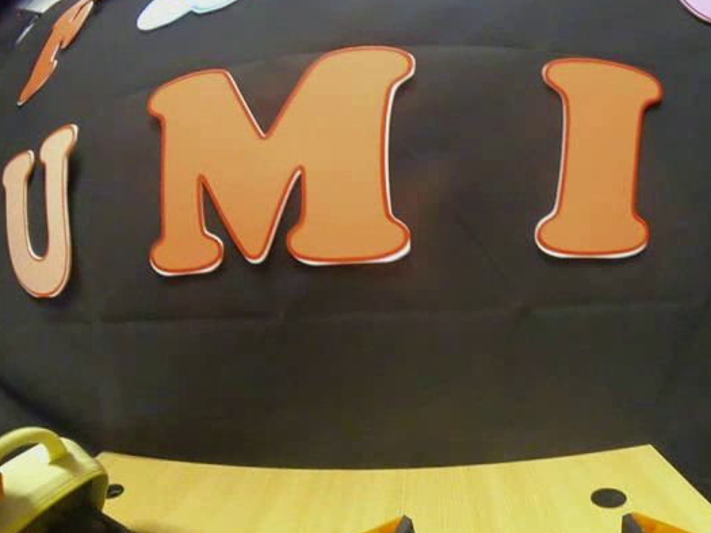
camera to the surface at [324, 233] distance pls
1: 109.3 centimeters
2: 54.3 centimeters
Answer: 2: 54.3 centimeters
From where this photo was taken, how far away is the surface at [463, 241]?
1: 26.5 centimeters
2: 52.4 centimeters
Answer: 2: 52.4 centimeters
Depth check: which is nearer the camera, the surface at [561, 16] or the surface at [348, 449]?
1: the surface at [348, 449]
2: the surface at [561, 16]
Answer: 2: the surface at [561, 16]
Tell me the distance from the camera to the surface at [336, 468].
1: 160.1 centimeters
2: 100.7 centimeters
3: 63.3 centimeters
Answer: 3: 63.3 centimeters
distance from camera to the surface at [346, 452]?
1: 30.4 centimeters
2: 62.2 centimeters
Answer: 2: 62.2 centimeters
How much distance separates the camera from the surface at [230, 296]?
1: 108.8 centimeters
2: 58.4 centimeters
3: 31.3 centimeters
Answer: 2: 58.4 centimeters
